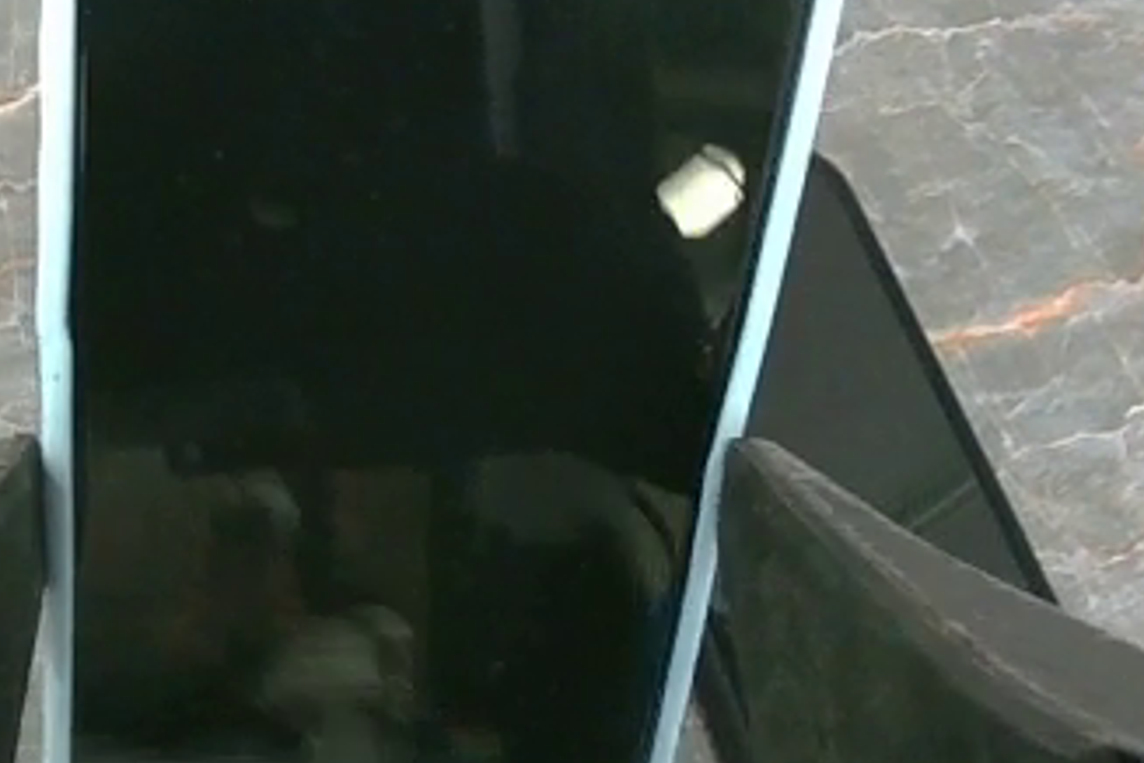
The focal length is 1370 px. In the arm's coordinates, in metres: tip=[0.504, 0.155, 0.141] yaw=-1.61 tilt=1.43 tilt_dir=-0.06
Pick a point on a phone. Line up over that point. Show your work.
Phone: at (439, 22)
Spot straight below the gripper: (388, 476)
Offset right in the picture ~ -0.001 m
Offset up in the picture ~ 0.019 m
Picture right, in the arm's axes = (cos(yaw), sin(yaw)) = (cos(-1.61), sin(-1.61)) = (-0.039, -0.999)
Picture up, in the arm's axes = (-sin(yaw), cos(yaw)) = (0.999, -0.039)
Move = offset right * picture right + offset up * picture up = -0.001 * (-0.039, -0.999) + 0.019 * (0.999, -0.039) = (0.019, 0.000) m
Target = tip + move = (0.504, 0.155) + (0.019, 0.000) = (0.523, 0.155) m
Distance to move = sqrt(0.019**2 + 0.000**2) = 0.019 m
Lined up already (within 0.02 m)? 0.019 < 0.02, so yes
